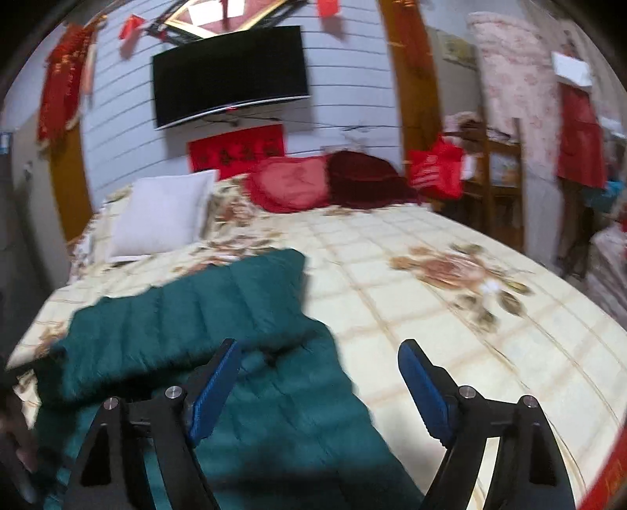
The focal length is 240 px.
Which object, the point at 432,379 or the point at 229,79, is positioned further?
the point at 229,79

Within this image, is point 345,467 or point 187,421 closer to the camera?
point 187,421

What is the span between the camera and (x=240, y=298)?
0.277 metres

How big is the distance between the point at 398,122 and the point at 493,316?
1258mm

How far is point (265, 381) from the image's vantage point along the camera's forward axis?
21.4cm

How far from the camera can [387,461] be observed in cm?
13.0

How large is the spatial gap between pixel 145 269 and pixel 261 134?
82.6cm

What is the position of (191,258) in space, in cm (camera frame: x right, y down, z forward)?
(-33.6, -5.4, 59.3)

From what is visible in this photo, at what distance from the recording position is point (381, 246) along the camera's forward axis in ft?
1.682

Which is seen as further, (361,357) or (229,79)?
(229,79)

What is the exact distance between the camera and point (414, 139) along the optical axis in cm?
113.4

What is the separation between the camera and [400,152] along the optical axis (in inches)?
46.52

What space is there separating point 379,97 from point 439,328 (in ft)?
4.246

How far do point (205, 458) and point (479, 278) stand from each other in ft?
1.514

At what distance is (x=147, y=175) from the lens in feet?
3.011

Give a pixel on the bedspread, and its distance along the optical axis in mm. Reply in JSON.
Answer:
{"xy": [470, 353], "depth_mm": 227}

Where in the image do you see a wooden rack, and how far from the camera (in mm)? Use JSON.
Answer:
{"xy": [494, 184], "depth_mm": 860}

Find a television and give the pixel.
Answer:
(231,75)

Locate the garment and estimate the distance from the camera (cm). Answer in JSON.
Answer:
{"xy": [188, 306], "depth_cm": 26.1}

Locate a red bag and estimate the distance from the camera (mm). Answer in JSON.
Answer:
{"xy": [435, 169], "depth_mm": 991}

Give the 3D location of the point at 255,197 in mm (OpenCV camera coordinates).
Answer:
(-269, -364, 1028)

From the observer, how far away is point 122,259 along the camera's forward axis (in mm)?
663
